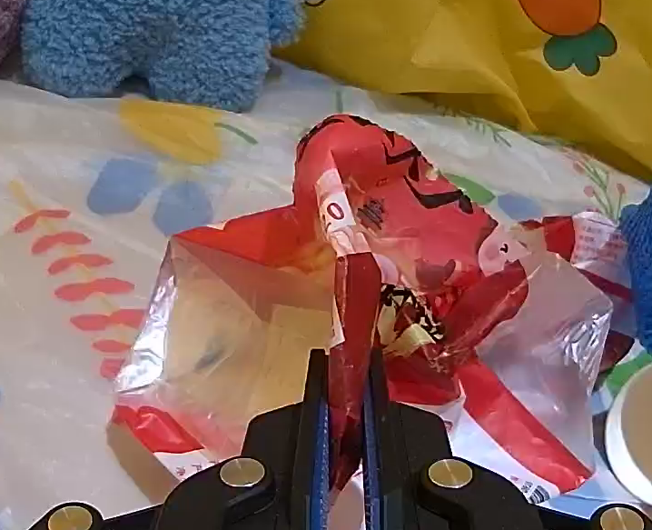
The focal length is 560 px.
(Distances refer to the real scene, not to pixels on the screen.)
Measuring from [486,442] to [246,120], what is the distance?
24.0 centimetres

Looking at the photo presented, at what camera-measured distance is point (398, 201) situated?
151mm

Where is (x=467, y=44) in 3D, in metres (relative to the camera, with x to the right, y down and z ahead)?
(0.112, -0.174, 0.404)

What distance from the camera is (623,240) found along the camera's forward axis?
0.765 feet

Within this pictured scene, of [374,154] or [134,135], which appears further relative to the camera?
[134,135]

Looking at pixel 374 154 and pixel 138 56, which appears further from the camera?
pixel 138 56

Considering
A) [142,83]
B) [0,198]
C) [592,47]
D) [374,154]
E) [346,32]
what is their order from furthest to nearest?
[592,47] → [346,32] → [142,83] → [0,198] → [374,154]

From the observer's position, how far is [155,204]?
0.266 metres

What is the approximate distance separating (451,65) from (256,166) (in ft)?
0.613

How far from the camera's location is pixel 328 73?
1.359ft

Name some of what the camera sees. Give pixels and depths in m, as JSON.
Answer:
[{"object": "red snack bag", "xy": [399, 289], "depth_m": 0.142}]

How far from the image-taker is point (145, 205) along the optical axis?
26.3 cm

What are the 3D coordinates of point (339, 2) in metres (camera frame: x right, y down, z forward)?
(0.009, -0.189, 0.368)

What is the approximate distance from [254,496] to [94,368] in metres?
0.138

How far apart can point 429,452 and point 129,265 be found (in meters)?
0.182

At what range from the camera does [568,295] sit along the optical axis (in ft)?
0.515

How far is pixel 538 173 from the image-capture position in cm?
41.8

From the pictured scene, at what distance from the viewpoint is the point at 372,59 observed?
15.28 inches
